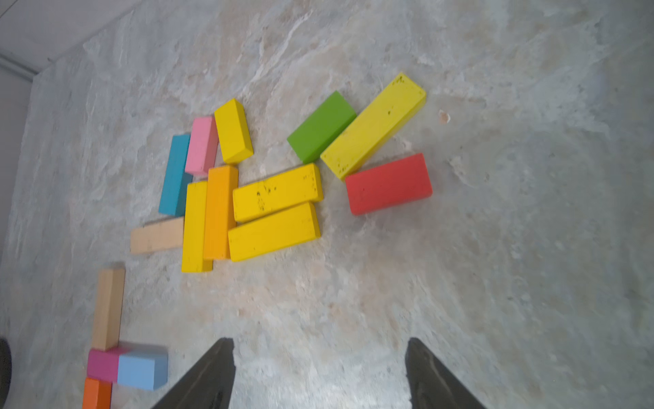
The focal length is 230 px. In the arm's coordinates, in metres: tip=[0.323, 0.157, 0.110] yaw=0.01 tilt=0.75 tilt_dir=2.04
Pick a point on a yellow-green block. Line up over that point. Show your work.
Yellow-green block: at (400, 100)
Where the gripper would land: (365, 308)
Gap right in the image ≈ 0.038 m
Gap up in the image ≈ 0.152 m
Image right, in the arm's axes = (cos(yaw), sin(yaw)) = (cos(0.01), sin(0.01)) = (1.000, 0.010)
Image up, in the arm's axes = (-sin(yaw), cos(yaw)) = (-0.010, 1.000)
Move = gap right · image right + gap up · image up = 0.038 · (1.000, 0.010) + 0.152 · (-0.010, 1.000) = (0.036, 0.152) m
Goal = tip + move = (0.323, 0.157) + (0.036, 0.152) = (0.359, 0.309) m
Distance to move = √(0.036² + 0.152²) = 0.156 m
Lined up before moving (within 0.02 m)? 0.156 ≥ 0.02, so no
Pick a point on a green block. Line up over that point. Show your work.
Green block: at (335, 114)
Where the gripper would land: (365, 308)
Gap right in the image ≈ -0.017 m
Gap up in the image ≈ 0.153 m
Image right, in the arm's axes = (cos(yaw), sin(yaw)) = (cos(0.01), sin(0.01)) = (1.000, 0.010)
Image up, in the arm's axes = (-sin(yaw), cos(yaw)) = (-0.010, 1.000)
Move = gap right · image right + gap up · image up = -0.017 · (1.000, 0.010) + 0.153 · (-0.010, 1.000) = (-0.019, 0.153) m
Goal = tip + move = (0.323, 0.157) + (-0.019, 0.153) = (0.304, 0.310) m
Distance to move = √((-0.019)² + 0.153²) = 0.154 m
Lined up before moving (within 0.02 m)? 0.154 ≥ 0.02, so no
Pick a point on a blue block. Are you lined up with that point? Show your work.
Blue block: at (173, 192)
Where the gripper would land: (365, 308)
Gap right in the image ≈ -0.213 m
Gap up in the image ≈ 0.108 m
Image right, in the arm's axes = (cos(yaw), sin(yaw)) = (cos(0.01), sin(0.01)) = (1.000, 0.010)
Image up, in the arm's axes = (-sin(yaw), cos(yaw)) = (-0.010, 1.000)
Move = gap right · image right + gap up · image up = -0.213 · (1.000, 0.010) + 0.108 · (-0.010, 1.000) = (-0.214, 0.106) m
Goal = tip + move = (0.323, 0.157) + (-0.214, 0.106) = (0.109, 0.263) m
Distance to move = √((-0.214)² + 0.106²) = 0.239 m
Lined up (within 0.02 m)? 0.239 ≥ 0.02, so no
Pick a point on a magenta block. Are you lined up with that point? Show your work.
Magenta block: at (203, 147)
Where the gripper would land: (365, 308)
Gap right in the image ≈ -0.171 m
Gap up in the image ≈ 0.152 m
Image right, in the arm's axes = (cos(yaw), sin(yaw)) = (cos(0.01), sin(0.01)) = (1.000, 0.010)
Image up, in the arm's axes = (-sin(yaw), cos(yaw)) = (-0.010, 1.000)
Move = gap right · image right + gap up · image up = -0.171 · (1.000, 0.010) + 0.152 · (-0.010, 1.000) = (-0.173, 0.150) m
Goal = tip + move = (0.323, 0.157) + (-0.173, 0.150) = (0.150, 0.307) m
Distance to move = √((-0.173)² + 0.150²) = 0.229 m
Lined up (within 0.02 m)? 0.229 ≥ 0.02, so no
